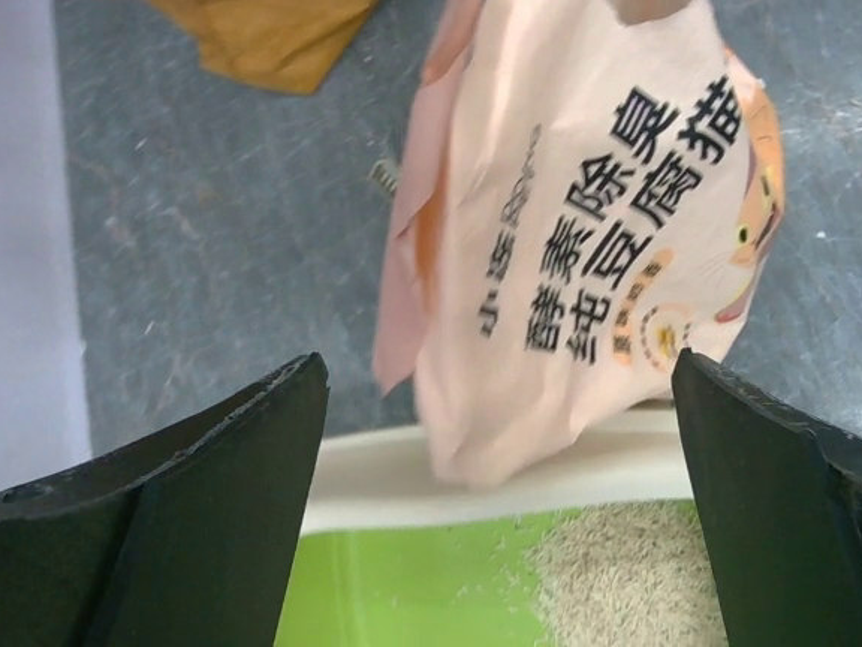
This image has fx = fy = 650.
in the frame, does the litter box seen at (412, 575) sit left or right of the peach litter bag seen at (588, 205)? left
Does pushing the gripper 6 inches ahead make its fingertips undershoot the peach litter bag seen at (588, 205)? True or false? false
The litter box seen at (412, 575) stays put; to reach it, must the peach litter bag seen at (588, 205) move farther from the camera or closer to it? farther
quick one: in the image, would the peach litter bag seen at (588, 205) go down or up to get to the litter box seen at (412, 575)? down
